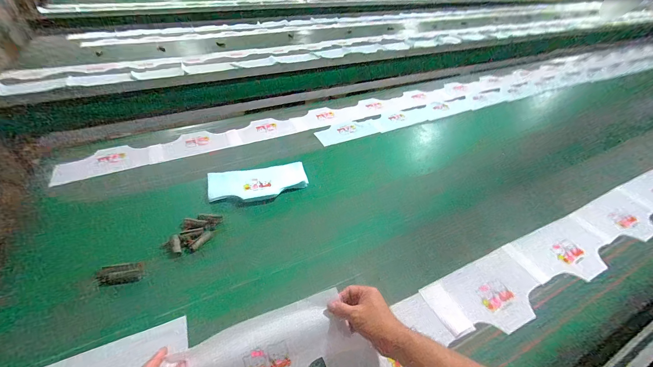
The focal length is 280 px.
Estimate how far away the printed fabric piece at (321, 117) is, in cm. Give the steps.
Edges: (291, 122), (352, 110)
True span ≈ 27.6 cm
Span in pixels = √((352 - 291)² + (122 - 110)²) = 62 px
Distance = focal length · true span / span in pixels = 280 · 27.6 / 62 = 124.6 cm
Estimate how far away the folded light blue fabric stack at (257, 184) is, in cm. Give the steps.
Edges: (207, 191), (307, 177)
True span ≈ 31.1 cm
Span in pixels = √((307 - 207)² + (191 - 177)²) = 101 px
Distance = focal length · true span / span in pixels = 280 · 31.1 / 101 = 86.2 cm
